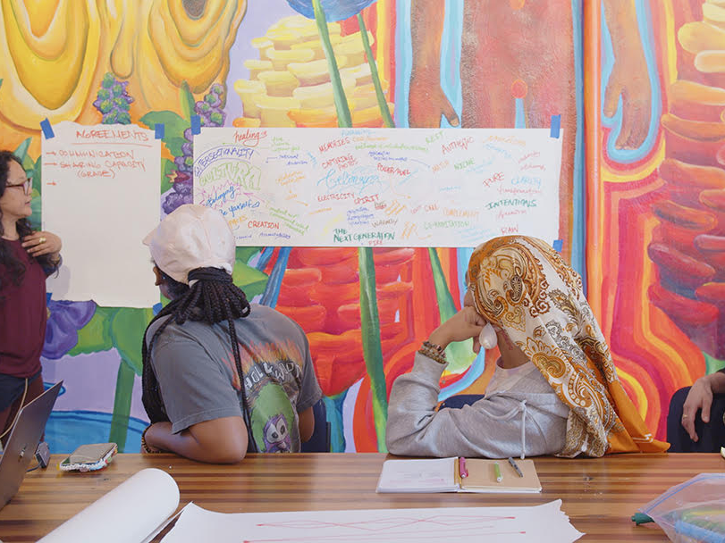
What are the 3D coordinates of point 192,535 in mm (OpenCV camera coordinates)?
(-282, 439, 1147)

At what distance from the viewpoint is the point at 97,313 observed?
351 centimetres

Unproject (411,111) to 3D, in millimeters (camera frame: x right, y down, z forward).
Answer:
(247, -800, 3389)

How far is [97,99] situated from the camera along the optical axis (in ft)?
11.4

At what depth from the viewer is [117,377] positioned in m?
3.51

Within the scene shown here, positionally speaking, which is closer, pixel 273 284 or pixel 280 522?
pixel 280 522

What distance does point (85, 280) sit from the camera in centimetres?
351

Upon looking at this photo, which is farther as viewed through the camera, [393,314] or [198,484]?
[393,314]

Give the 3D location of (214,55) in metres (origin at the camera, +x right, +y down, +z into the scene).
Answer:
(-0.74, -1.07, 3.43)

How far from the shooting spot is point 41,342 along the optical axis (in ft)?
10.9

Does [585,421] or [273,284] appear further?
[273,284]

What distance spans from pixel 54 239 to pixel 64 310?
1.22 ft

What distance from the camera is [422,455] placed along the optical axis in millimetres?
1608

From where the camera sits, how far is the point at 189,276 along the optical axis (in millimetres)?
1985

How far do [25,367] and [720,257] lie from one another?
339 cm

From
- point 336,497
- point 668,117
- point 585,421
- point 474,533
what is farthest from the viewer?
point 668,117

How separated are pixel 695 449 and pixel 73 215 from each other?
3.00 m

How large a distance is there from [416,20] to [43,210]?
2091 millimetres

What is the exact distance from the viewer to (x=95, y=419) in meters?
3.51

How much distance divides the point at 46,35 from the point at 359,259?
1936mm

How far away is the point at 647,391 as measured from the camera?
3.37m

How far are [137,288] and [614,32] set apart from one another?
270cm

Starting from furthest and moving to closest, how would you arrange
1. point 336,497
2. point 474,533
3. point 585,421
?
1. point 585,421
2. point 336,497
3. point 474,533
